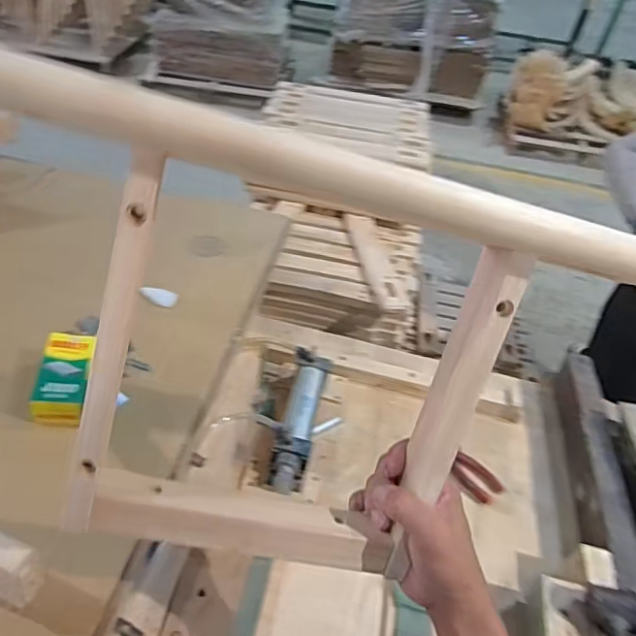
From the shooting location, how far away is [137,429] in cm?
77.2

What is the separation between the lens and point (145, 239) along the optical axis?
14.43 inches

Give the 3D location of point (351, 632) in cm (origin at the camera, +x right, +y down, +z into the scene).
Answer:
(4.3, 41.3, 74.2)

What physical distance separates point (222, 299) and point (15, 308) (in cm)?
37.1

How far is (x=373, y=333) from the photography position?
4.811ft

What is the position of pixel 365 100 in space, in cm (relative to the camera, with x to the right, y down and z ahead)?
(14.3, -68.3, 182.5)

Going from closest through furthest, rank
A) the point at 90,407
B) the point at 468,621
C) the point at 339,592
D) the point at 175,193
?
the point at 90,407, the point at 468,621, the point at 339,592, the point at 175,193

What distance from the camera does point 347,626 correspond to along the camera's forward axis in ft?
2.453

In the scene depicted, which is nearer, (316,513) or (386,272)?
(316,513)

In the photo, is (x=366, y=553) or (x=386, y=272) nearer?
(x=366, y=553)

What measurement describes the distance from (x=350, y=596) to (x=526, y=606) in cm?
24.4

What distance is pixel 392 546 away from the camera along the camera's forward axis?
48.7 centimetres

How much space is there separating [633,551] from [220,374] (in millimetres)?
633

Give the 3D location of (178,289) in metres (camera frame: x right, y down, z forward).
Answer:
(-0.248, -0.051, 0.992)

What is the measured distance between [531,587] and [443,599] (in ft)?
1.496

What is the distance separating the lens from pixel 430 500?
1.532 ft

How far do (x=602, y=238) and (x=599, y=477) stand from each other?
638 millimetres

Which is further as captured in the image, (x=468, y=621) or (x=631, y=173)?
(x=631, y=173)

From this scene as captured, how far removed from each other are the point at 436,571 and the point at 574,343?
210.7 centimetres

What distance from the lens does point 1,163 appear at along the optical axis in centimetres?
122.8

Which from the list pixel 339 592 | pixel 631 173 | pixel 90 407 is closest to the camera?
pixel 90 407

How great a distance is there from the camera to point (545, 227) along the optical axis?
0.393m

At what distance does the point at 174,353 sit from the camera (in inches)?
34.33
